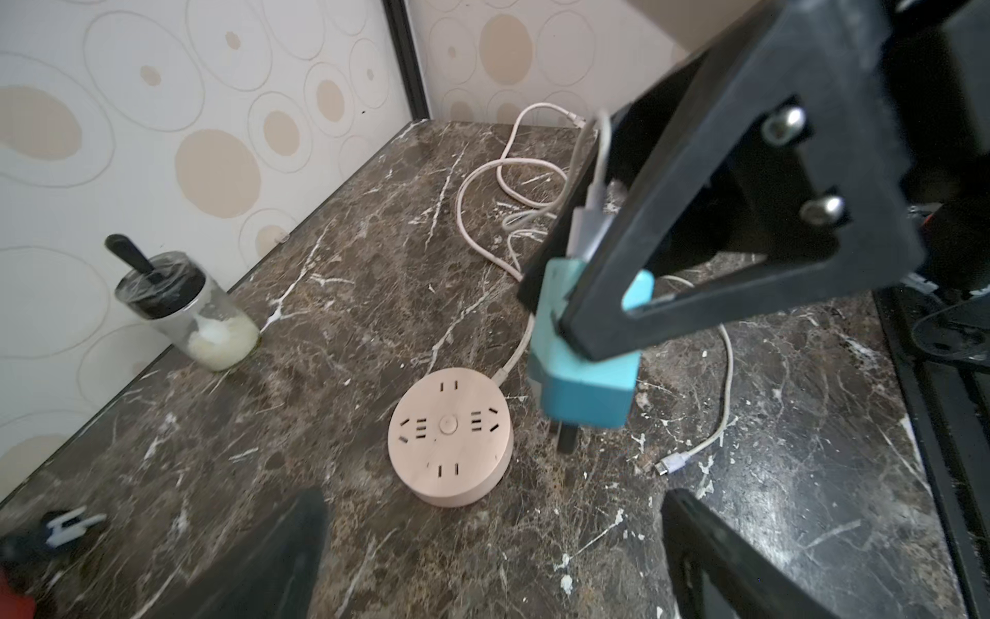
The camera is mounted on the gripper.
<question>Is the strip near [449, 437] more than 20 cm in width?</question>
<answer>No.</answer>
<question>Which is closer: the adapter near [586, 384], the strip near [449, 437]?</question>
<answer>The adapter.</answer>
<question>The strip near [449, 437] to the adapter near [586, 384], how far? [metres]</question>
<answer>About 0.203 m.</answer>
